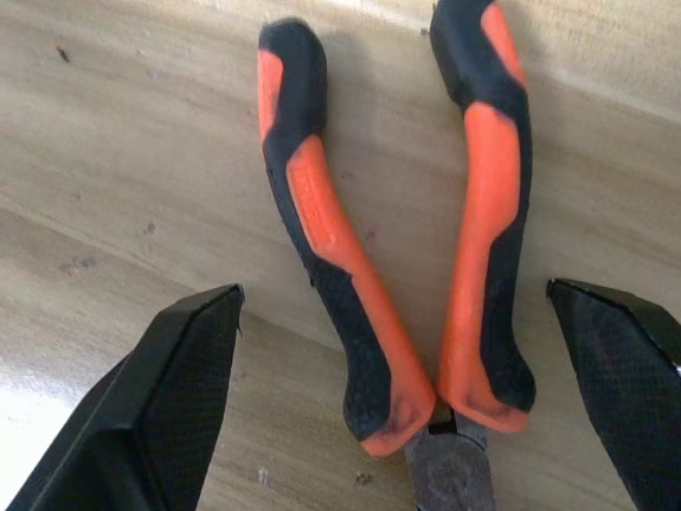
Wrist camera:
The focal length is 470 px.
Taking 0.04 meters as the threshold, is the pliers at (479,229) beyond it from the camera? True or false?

true

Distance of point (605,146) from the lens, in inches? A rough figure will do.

about 4 inches

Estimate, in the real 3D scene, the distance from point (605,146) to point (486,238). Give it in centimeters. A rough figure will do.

about 4 centimeters

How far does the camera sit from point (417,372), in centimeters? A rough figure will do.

about 10 centimeters

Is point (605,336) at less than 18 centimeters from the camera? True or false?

true

